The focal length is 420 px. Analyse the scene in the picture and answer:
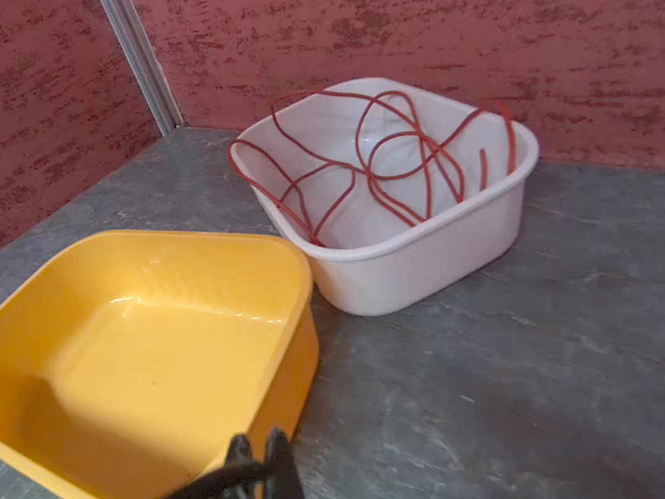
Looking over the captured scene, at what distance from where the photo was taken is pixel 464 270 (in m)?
0.285

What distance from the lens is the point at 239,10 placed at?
0.489 m

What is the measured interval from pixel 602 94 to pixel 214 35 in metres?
0.440

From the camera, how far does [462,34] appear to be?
0.371 m

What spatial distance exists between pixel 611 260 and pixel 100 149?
2.240 ft

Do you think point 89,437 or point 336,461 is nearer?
point 336,461

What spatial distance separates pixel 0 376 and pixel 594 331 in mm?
383

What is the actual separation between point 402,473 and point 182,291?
19.9 centimetres

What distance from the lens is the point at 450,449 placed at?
224 millimetres

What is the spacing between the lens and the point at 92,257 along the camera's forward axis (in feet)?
1.092

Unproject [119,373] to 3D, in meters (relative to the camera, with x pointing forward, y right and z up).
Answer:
(0.296, -0.160, -0.087)

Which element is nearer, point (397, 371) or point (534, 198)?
point (397, 371)

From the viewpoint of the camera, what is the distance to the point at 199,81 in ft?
2.071

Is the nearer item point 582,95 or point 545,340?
point 545,340

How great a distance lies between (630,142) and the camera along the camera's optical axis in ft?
1.185

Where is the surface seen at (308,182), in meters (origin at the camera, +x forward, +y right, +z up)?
(0.426, -0.028, 0.064)

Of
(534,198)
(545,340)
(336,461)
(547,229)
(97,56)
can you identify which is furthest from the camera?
(97,56)

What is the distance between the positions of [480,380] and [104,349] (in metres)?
0.268

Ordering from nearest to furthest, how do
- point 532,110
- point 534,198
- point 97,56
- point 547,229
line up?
point 547,229, point 534,198, point 532,110, point 97,56

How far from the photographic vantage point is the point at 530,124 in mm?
392

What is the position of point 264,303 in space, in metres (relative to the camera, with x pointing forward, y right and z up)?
(0.296, -0.050, -0.035)

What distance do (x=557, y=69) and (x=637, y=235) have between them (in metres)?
0.132

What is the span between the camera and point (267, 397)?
189 mm
